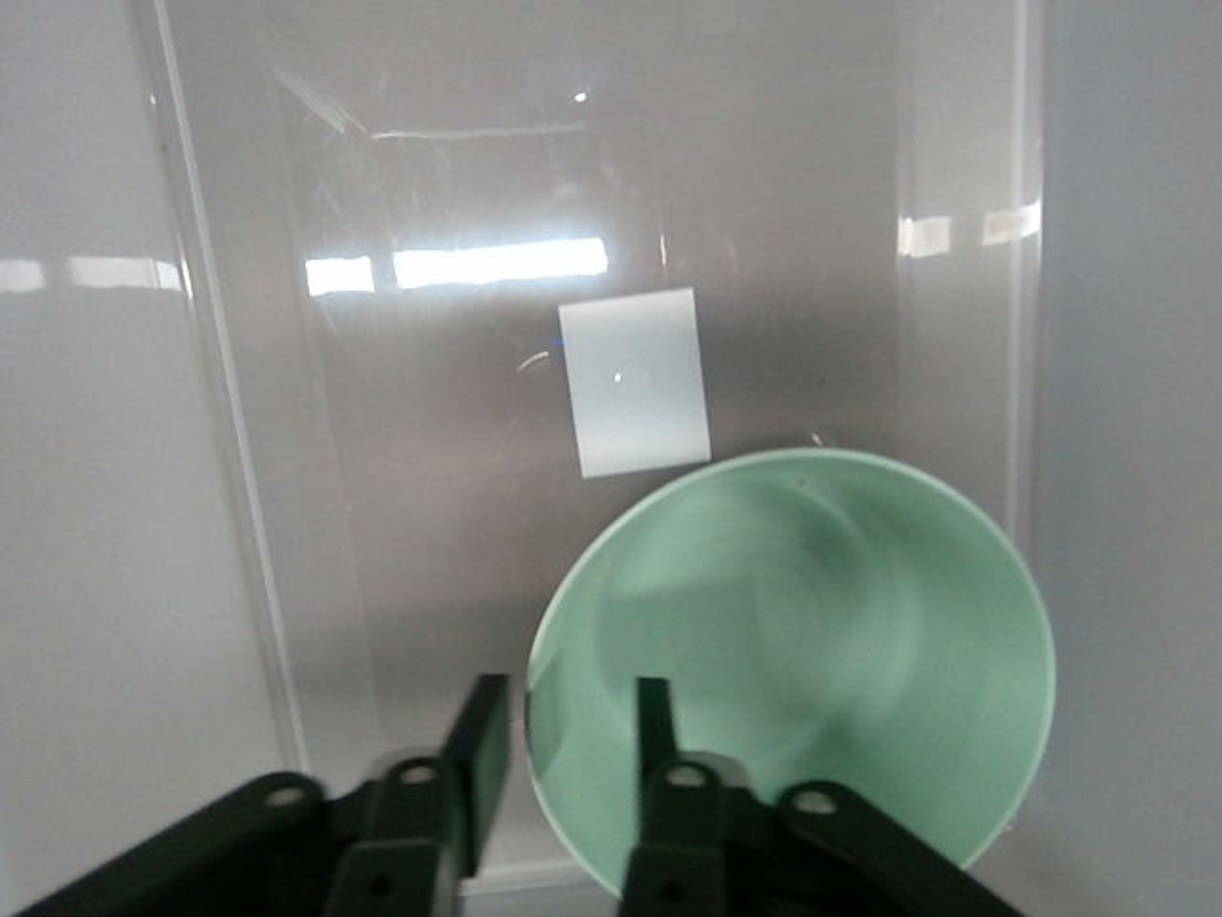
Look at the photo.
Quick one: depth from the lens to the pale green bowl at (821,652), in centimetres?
21.4 cm from the camera.

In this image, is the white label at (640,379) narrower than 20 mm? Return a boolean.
false

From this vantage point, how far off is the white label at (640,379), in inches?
Its depth is about 7.7 in.

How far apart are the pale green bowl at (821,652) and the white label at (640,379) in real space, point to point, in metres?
Approximately 0.095 m.

